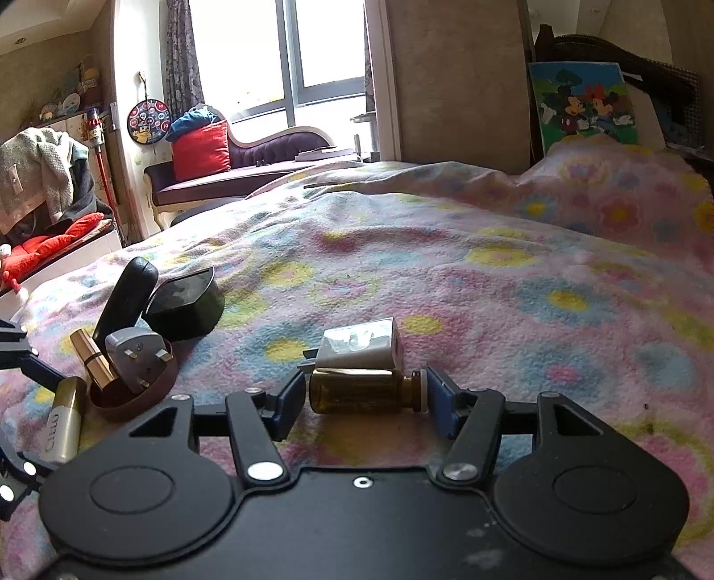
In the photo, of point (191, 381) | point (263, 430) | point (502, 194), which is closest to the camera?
point (263, 430)

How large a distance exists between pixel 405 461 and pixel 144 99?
9.265ft

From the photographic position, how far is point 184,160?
1.87 meters

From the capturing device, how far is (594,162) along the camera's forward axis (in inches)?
15.63

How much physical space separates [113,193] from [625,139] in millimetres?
2914

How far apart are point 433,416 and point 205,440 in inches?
4.23

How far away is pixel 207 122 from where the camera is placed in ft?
6.19

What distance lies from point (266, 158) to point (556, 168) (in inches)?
71.88

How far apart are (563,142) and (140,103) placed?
8.679 feet

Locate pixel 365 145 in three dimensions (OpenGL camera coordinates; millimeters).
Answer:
(-4, 596, -1240)

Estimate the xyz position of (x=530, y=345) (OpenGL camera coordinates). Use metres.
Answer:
(0.088, -0.027, -0.163)

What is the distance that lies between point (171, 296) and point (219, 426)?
19.0cm

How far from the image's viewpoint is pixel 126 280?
0.686 feet

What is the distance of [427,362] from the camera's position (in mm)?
169

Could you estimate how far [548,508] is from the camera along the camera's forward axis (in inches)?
1.64

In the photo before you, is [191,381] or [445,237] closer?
[191,381]

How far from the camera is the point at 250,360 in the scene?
196mm

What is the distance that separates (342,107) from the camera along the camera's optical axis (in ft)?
5.91

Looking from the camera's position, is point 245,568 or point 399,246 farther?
point 399,246

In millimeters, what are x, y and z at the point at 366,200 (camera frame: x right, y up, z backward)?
(0, 145, -498)

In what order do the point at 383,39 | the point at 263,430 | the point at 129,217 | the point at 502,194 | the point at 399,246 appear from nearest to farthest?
the point at 263,430, the point at 399,246, the point at 502,194, the point at 383,39, the point at 129,217

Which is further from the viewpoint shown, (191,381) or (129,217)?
(129,217)

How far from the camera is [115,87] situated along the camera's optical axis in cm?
153.4
